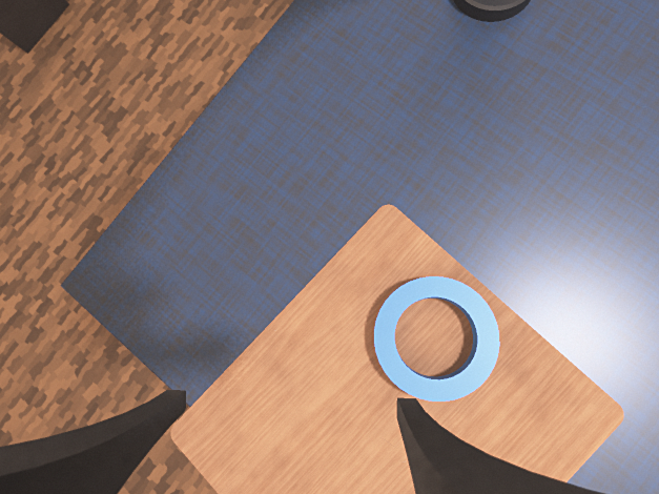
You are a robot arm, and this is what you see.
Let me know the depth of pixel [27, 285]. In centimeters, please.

Approximately 134.1 cm.

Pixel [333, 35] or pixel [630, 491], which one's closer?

Going with pixel [630, 491].

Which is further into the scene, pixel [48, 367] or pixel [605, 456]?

Pixel [48, 367] sits farther back.

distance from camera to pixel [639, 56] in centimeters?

Approximately 47.8 cm.

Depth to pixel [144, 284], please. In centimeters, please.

Pixel [144, 284] sits about 50.7 cm away.

